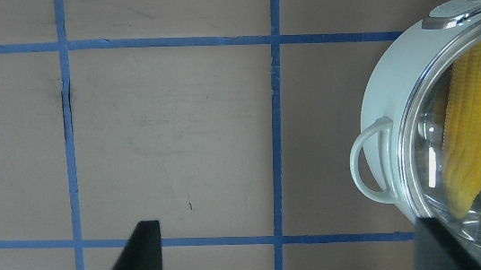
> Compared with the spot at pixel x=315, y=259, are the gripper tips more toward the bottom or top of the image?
Top
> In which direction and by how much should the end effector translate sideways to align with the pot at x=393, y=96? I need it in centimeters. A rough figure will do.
11 centimeters to the right
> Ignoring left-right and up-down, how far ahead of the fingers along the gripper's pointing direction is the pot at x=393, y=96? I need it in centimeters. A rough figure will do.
~21 centimeters
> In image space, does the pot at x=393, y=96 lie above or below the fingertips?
Above
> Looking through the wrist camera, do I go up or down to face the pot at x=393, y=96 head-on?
Up
